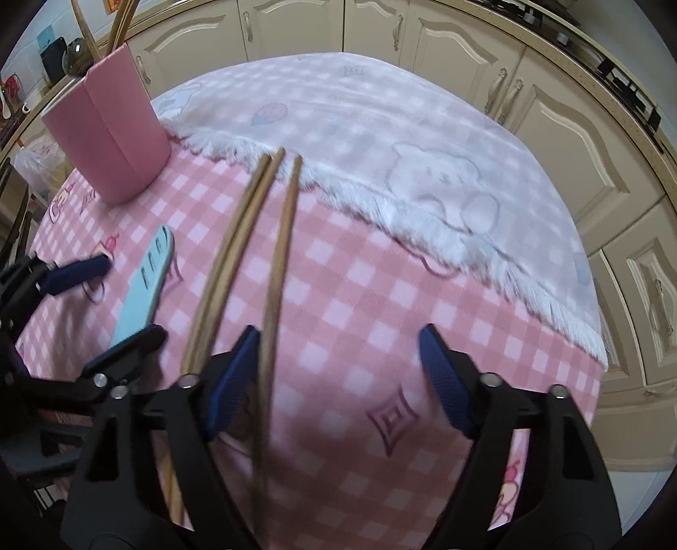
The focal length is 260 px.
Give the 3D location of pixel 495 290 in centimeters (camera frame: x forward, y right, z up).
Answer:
(13.0, 8.8, -1.7)

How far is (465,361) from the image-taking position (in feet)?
0.273

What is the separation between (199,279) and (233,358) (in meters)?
0.065

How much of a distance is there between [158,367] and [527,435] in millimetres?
211

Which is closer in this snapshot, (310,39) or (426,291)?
(426,291)

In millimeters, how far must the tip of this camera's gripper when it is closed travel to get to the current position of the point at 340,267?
33

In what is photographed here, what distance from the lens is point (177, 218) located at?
0.146 meters

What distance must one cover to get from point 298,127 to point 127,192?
5.73 inches

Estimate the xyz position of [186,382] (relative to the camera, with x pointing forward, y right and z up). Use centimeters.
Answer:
(6.8, -5.1, -4.0)

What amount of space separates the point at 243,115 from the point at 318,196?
0.376 feet

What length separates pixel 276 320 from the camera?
0.122 m

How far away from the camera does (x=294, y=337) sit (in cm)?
12.0

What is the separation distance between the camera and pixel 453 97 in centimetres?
20.6

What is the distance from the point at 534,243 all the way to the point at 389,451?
15.3 centimetres

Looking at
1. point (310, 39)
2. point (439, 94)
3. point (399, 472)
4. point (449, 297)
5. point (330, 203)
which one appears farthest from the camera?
point (310, 39)

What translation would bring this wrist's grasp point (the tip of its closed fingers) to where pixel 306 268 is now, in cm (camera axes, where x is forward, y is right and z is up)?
(0.5, -1.9, 3.3)

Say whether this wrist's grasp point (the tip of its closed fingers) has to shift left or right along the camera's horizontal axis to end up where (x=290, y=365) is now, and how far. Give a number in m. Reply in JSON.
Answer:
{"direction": "left", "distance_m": 0.025}

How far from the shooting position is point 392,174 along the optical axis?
157 millimetres

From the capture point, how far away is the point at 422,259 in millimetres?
137

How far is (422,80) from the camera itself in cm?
21.7

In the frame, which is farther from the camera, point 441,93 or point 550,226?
point 441,93

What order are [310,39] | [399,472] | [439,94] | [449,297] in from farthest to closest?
1. [310,39]
2. [439,94]
3. [449,297]
4. [399,472]

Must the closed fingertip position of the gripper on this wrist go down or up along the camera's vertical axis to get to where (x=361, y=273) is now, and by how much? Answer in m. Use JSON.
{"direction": "up", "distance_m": 0.030}

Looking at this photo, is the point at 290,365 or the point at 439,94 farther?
the point at 439,94

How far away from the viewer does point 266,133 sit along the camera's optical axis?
0.174 metres

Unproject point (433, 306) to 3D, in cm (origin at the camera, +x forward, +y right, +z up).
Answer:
(12.7, 4.8, -2.3)

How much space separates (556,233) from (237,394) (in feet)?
0.718
